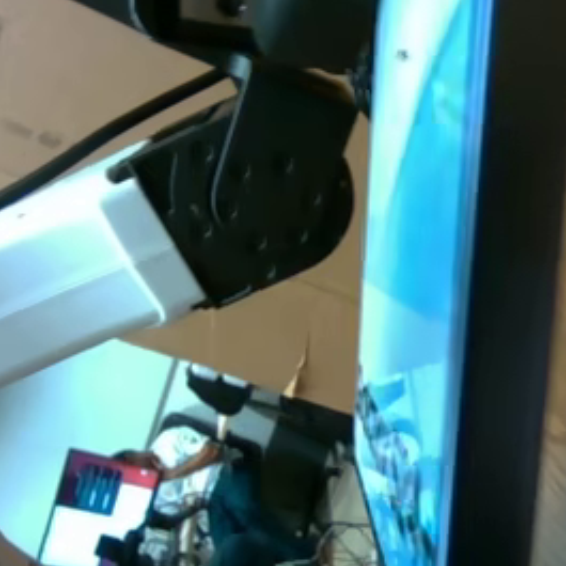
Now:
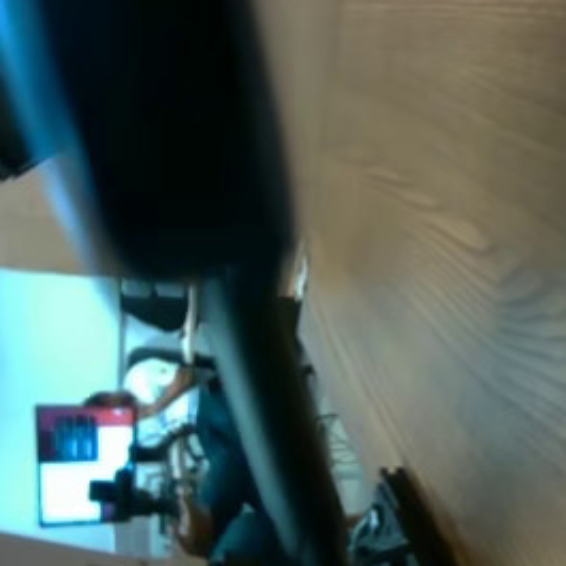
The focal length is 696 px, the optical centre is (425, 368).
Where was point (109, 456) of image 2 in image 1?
[124, 513]
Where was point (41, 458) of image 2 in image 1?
[59, 500]
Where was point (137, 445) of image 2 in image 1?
[154, 509]
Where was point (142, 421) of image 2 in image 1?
[161, 485]
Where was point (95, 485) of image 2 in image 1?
[104, 540]
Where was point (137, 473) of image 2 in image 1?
[145, 536]
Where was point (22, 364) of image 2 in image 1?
[67, 405]
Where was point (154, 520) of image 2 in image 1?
out of view
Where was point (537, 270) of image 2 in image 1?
out of view
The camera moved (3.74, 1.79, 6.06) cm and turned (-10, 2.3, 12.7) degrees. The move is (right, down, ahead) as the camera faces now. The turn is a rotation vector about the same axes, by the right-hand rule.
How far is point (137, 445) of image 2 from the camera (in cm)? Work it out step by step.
Same point in image 1: (154, 509)
Lens distortion: small
Corrected for the turn = (154, 509) rotated by (10, -2.3, -12.7) degrees = (153, 446)
Parallax in x = 153 - 137 = 16 px
Pixels from centre = 153 - 425 = -272 px
Depth = (focal length * move right - pixels from centre * move ahead) / parallax = (696 * 3.74 - (-272) * 6.06) / 16 = (2603.04 - (-1648.32)) / 16 = 4251.36 / 16 = 265.7 cm
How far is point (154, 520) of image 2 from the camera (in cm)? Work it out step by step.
Same point in image 1: out of view, so can't triangulate
Estimated depth ~ 255.6 cm
